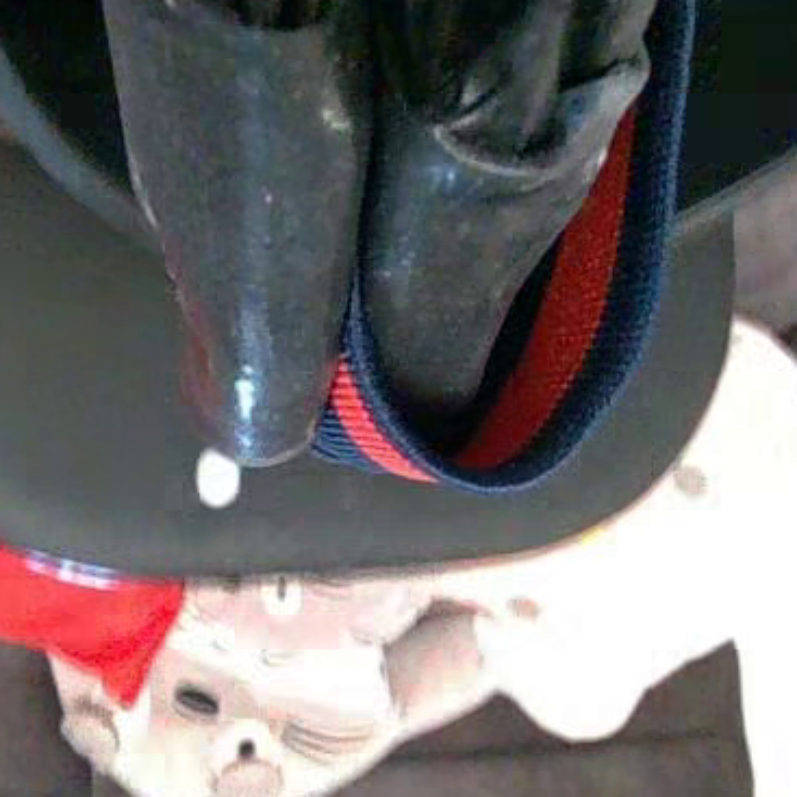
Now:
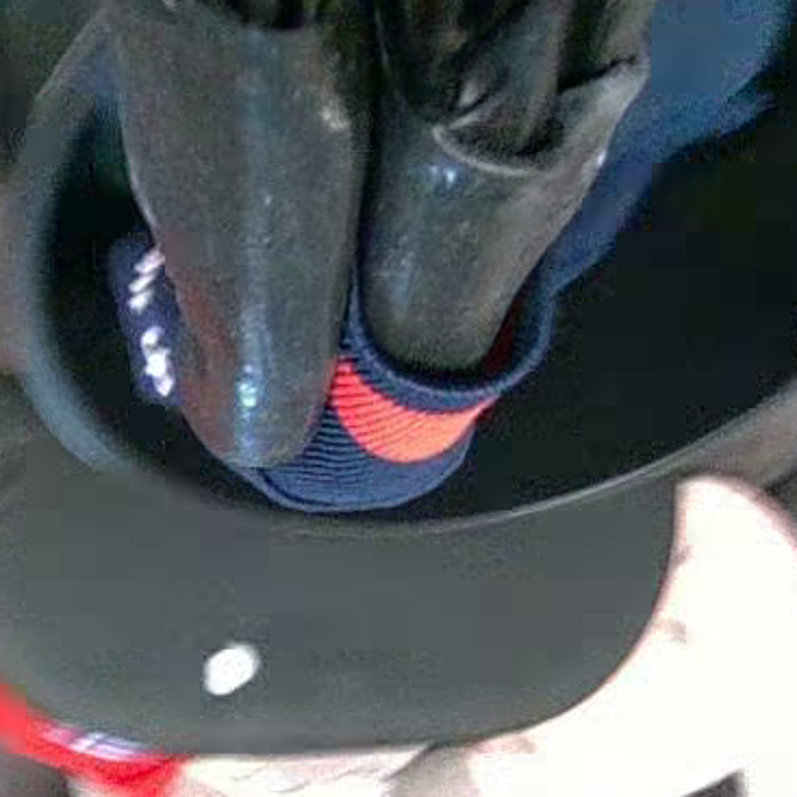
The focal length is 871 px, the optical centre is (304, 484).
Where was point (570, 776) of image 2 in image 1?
[575, 639]
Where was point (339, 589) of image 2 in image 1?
hidden
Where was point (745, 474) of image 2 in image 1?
[766, 317]
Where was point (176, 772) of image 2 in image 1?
[160, 645]
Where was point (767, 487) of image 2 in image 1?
[782, 333]
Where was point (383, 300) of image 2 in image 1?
on the gripper
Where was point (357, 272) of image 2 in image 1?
on the gripper
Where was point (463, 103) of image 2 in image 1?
on the gripper
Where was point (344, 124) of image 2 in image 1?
on the gripper
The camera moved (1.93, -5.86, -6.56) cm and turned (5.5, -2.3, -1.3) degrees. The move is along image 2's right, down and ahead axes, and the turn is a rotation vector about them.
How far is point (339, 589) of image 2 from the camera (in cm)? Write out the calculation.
Same point in image 1: hidden, so can't triangulate
Depth ≈ 43.7 cm
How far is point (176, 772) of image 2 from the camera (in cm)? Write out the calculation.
Same point in image 1: (160, 645)
Lens distortion: small
With the camera's turn undone = (160, 645) rotated by (-5.5, 2.3, 1.3) degrees = (188, 729)
Parallax in y = 729 − 772 = -43 px
Pixels from centre = 729 − 484 = 245 px
Depth = (focal length × move down − pixels from centre × move ahead) ÷ parallax = (871 × (-5.86) − 245 × (-6.56)) ÷ (-43) = (-5104.06 − (-1607.2)) ÷ (-43) = -3496.86 ÷ (-43) = 81.3 cm
